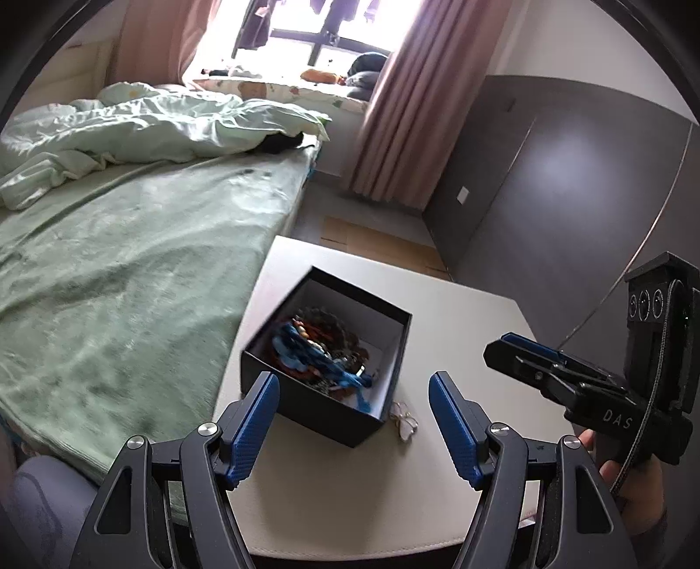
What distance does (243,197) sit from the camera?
42.8 cm

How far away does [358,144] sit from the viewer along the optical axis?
1402 mm

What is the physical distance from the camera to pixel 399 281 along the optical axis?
1.227 ft

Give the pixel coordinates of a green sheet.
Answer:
(110,280)

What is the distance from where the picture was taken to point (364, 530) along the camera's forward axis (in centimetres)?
14.2

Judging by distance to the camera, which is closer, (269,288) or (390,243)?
(269,288)

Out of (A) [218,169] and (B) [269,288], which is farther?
(A) [218,169]

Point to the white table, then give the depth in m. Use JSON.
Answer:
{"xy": [460, 315], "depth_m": 0.362}

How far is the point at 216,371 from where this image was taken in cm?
20.4

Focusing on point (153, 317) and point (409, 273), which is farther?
point (409, 273)

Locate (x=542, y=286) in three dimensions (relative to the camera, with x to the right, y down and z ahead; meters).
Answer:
(0.626, -0.058, 0.723)

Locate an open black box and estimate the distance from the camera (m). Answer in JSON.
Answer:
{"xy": [333, 418], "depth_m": 0.170}

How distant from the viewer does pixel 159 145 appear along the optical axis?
0.425 m

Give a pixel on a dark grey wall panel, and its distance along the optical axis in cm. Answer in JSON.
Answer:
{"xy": [547, 197], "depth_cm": 72.1}

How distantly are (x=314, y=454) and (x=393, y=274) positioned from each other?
0.884 feet

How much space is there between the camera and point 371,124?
4.319 ft

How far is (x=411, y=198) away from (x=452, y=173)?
0.335m

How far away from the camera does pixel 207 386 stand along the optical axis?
0.191 metres

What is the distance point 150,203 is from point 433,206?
65.39 inches

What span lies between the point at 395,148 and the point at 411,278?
1348mm

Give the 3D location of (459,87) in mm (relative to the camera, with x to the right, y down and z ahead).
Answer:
(635, -1288, 1113)
